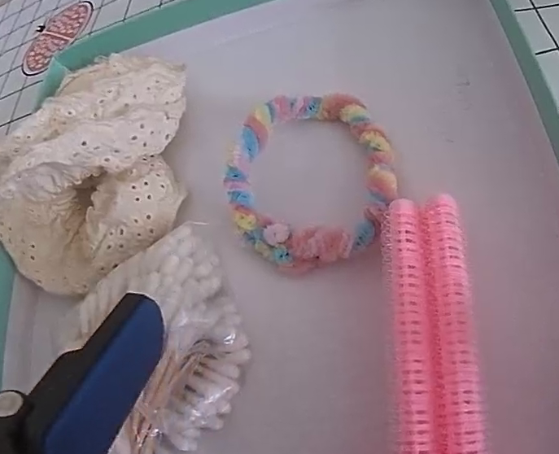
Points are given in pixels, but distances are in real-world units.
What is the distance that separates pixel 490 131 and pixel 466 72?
3.1 centimetres

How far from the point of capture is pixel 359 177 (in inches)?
7.16

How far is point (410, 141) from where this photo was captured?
0.596 feet

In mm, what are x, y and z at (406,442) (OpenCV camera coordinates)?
(31, 58, 121)

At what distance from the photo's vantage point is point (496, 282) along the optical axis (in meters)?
0.149

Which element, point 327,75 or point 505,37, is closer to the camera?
point 505,37

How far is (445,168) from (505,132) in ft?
0.089

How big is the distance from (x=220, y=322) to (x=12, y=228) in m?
0.108

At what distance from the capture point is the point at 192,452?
0.163 m

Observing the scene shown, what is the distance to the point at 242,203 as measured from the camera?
18.1cm

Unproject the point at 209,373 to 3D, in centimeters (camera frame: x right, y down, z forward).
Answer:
(-2.4, 4.8, 15.9)

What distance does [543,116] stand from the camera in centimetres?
14.6

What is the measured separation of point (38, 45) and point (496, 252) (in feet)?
1.157

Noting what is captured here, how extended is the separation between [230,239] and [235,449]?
0.257ft

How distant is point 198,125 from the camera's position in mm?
224

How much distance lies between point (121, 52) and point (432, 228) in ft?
0.648

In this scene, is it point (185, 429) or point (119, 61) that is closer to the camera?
point (185, 429)

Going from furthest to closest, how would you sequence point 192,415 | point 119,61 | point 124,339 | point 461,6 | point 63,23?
point 63,23, point 119,61, point 461,6, point 192,415, point 124,339

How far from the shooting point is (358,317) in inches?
6.37

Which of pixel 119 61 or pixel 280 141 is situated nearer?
pixel 280 141

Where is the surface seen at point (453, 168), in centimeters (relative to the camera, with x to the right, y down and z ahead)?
(6.2, -2.0, 17.0)

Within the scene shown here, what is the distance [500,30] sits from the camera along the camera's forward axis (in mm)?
178

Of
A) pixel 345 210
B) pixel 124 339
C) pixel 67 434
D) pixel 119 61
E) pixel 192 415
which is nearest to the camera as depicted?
pixel 67 434
